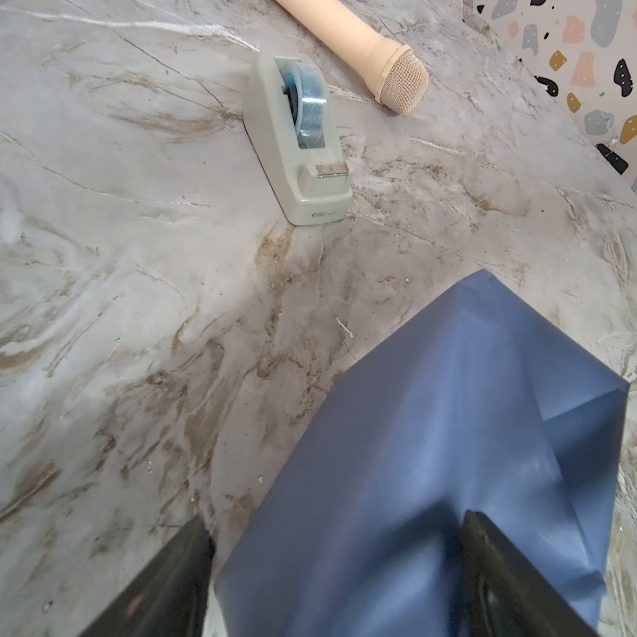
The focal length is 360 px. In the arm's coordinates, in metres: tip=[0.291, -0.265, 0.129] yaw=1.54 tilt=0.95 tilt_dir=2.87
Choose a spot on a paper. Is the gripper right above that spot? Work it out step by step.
Paper: at (442, 430)
Where the gripper would land: (334, 543)
Gap right in the image ≈ 0.027 m
Gap up in the image ≈ 0.026 m
Image right, in the arm's axes = (cos(yaw), sin(yaw)) = (cos(1.54), sin(1.54)) = (0.031, 1.000)
Image up, in the arm's axes = (-sin(yaw), cos(yaw)) = (-1.000, 0.031)
Move = gap right × image right + gap up × image up = 0.027 × (0.031, 1.000) + 0.026 × (-1.000, 0.031) = (-0.025, 0.028) m
Goal = tip + move = (0.291, -0.265) + (-0.025, 0.028) = (0.266, -0.237) m
Distance to move = √((-0.025)² + 0.028²) = 0.038 m
Lined up (within 0.02 m)? 0.038 ≥ 0.02, so no
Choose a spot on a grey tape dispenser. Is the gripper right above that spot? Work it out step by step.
Grey tape dispenser: at (297, 138)
Where the gripper would land: (334, 543)
Gap right in the image ≈ -0.003 m
Gap up in the image ≈ 0.240 m
Image right, in the arm's axes = (cos(yaw), sin(yaw)) = (cos(1.54), sin(1.54)) = (0.031, 1.000)
Image up, in the arm's axes = (-sin(yaw), cos(yaw)) = (-1.000, 0.031)
Move = gap right × image right + gap up × image up = -0.003 × (0.031, 1.000) + 0.240 × (-1.000, 0.031) = (-0.240, 0.004) m
Goal = tip + move = (0.291, -0.265) + (-0.240, 0.004) = (0.051, -0.261) m
Distance to move = √((-0.240)² + 0.004²) = 0.240 m
Lined up (within 0.02 m)? 0.240 ≥ 0.02, so no
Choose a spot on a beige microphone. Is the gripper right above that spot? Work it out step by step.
Beige microphone: at (364, 44)
Where the gripper would land: (334, 543)
Gap right in the image ≈ 0.055 m
Gap up in the image ≈ 0.383 m
Image right, in the arm's axes = (cos(yaw), sin(yaw)) = (cos(1.54), sin(1.54)) = (0.031, 1.000)
Image up, in the arm's axes = (-sin(yaw), cos(yaw)) = (-1.000, 0.031)
Move = gap right × image right + gap up × image up = 0.055 × (0.031, 1.000) + 0.383 × (-1.000, 0.031) = (-0.381, 0.067) m
Goal = tip + move = (0.291, -0.265) + (-0.381, 0.067) = (-0.090, -0.198) m
Distance to move = √((-0.381)² + 0.067²) = 0.387 m
Lined up (within 0.02 m)? 0.387 ≥ 0.02, so no
